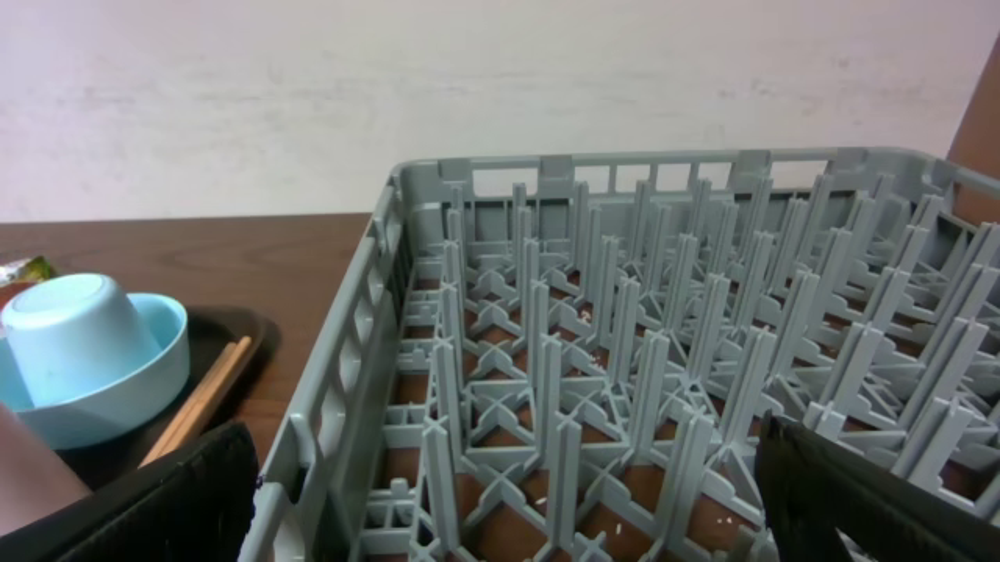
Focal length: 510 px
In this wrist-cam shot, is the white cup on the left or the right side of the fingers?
left
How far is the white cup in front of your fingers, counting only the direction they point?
approximately 0.17 m
